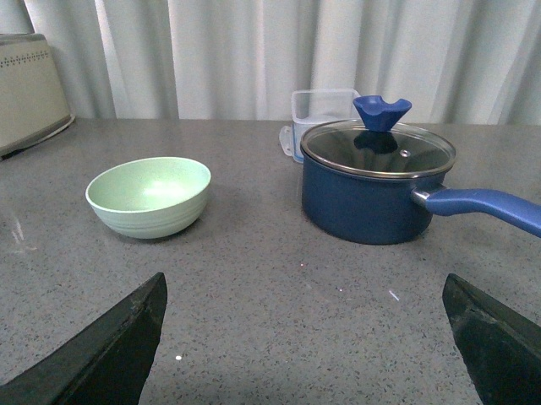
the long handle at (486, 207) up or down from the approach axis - down
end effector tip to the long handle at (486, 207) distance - 23.2 centimeters
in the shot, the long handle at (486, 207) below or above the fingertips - above
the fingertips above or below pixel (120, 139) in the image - below
